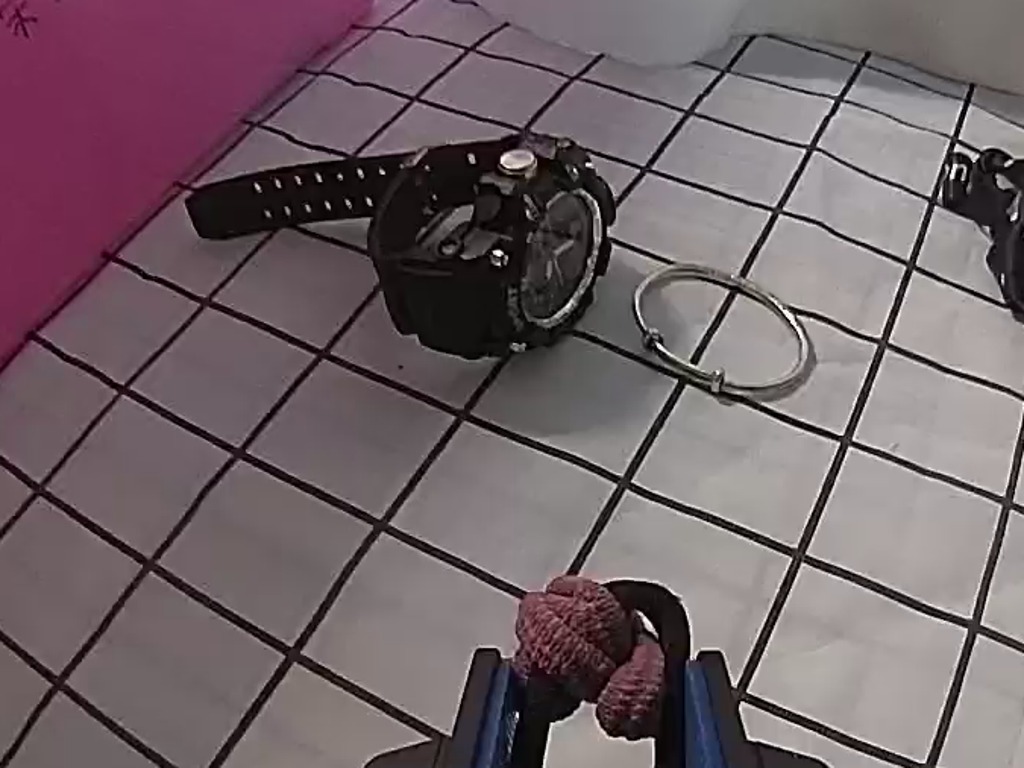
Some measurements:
If the gripper ignored the item closer to the image's bottom edge, which of the black watch or the purple knitted knot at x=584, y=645 would it pick?
the black watch
If the purple knitted knot were moved to exactly where the black watch is, would it look smaller in the photo?
yes
If rows were numbered upward starting from the bottom edge, which of the purple knitted knot or the black watch would be in a higher-numbered row?
the black watch
